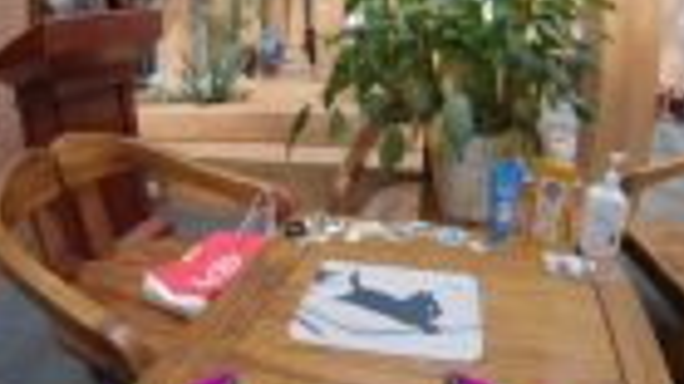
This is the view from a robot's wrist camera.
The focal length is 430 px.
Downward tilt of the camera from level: 22°
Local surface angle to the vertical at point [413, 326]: 89°
